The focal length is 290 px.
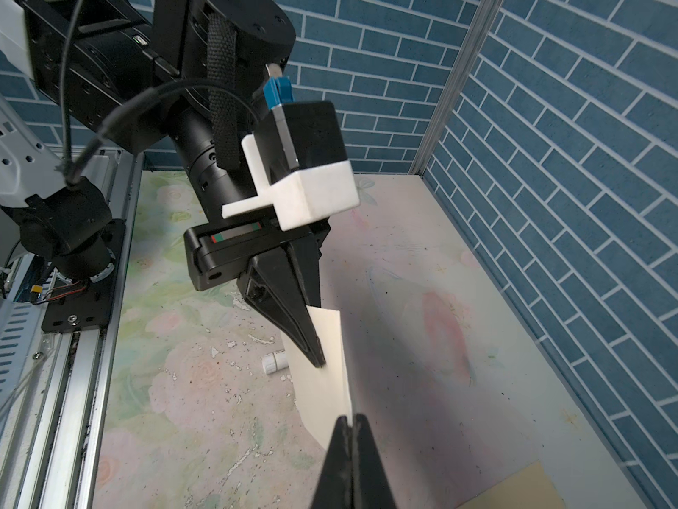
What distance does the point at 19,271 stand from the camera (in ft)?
1.434

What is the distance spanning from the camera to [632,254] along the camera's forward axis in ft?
1.438

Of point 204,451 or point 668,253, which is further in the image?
point 668,253

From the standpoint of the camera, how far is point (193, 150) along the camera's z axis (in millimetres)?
209

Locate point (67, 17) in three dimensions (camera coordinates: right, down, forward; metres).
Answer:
(-0.167, -0.137, 0.190)

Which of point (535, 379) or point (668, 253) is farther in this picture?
point (535, 379)

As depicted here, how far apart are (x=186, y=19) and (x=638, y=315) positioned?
655 mm

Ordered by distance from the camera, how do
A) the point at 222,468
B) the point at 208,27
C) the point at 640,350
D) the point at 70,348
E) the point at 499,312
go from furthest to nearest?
the point at 499,312 → the point at 640,350 → the point at 70,348 → the point at 222,468 → the point at 208,27

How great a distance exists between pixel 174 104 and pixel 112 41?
0.141ft

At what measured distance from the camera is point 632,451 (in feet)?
1.464

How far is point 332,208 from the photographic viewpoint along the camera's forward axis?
12.5cm

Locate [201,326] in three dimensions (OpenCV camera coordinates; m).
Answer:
(-0.208, 0.104, 0.439)

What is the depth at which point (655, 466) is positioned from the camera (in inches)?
16.52

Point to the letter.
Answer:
(330, 397)

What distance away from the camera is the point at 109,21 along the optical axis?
20.2cm

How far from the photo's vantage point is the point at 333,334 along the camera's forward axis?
167mm

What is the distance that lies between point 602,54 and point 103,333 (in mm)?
868

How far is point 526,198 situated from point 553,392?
360mm
